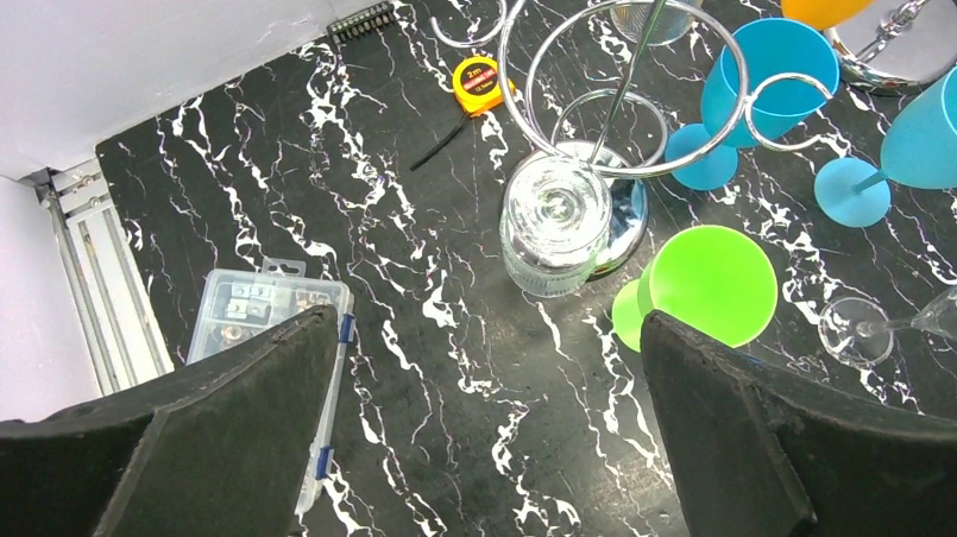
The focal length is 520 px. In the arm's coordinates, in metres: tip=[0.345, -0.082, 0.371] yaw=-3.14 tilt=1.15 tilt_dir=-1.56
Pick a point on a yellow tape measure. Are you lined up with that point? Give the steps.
Yellow tape measure: at (473, 80)
Where the gripper would land, going straight down: (499, 374)
Gap right in the picture ≈ -0.028 m
Gap up in the picture ≈ 0.303 m
Picture right, in the arm's axes = (cos(yaw), sin(yaw)) = (cos(-3.14), sin(-3.14)) = (-1.000, -0.002)
Picture up, in the arm's axes = (-sin(yaw), cos(yaw)) = (0.002, -1.000)
Move = gap right × picture right + gap up × picture up = -0.028 × (-1.000, -0.002) + 0.303 × (0.002, -1.000) = (0.029, -0.303) m
Goal = tip + move = (0.345, -0.082) + (0.029, -0.303) = (0.374, -0.385) m
Length of the move = √(0.029² + (-0.303)²) = 0.304 m
Lined up (within 0.02 m)? 0.304 ≥ 0.02, so no
